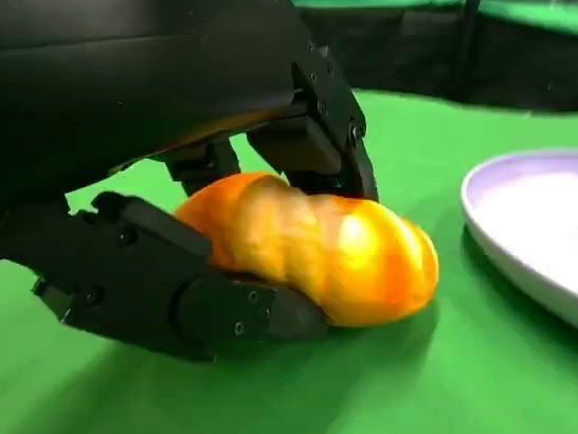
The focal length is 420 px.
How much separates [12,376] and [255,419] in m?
0.084

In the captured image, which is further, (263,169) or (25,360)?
(263,169)

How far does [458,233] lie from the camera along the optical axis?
0.225m

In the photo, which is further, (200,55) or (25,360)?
(25,360)

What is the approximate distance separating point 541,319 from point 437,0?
786 millimetres

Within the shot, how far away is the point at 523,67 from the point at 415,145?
1.751 ft

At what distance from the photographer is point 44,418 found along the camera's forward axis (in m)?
0.125

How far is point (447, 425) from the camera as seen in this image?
12.1 centimetres

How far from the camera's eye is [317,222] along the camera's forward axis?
0.125 metres

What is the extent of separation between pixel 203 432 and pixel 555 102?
0.848 meters

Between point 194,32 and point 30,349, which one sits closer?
point 194,32

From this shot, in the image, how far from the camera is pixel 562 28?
2.280ft

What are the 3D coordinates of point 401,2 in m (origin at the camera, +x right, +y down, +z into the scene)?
(0.220, -0.420, 0.807)

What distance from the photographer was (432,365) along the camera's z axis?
142 millimetres

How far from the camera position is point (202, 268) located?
95 millimetres

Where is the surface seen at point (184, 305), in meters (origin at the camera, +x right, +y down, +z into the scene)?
(-0.022, 0.019, 0.090)

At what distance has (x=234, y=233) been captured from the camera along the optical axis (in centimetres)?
11.8

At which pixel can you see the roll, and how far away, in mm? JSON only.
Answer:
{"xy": [312, 247], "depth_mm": 121}

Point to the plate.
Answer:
(529,258)
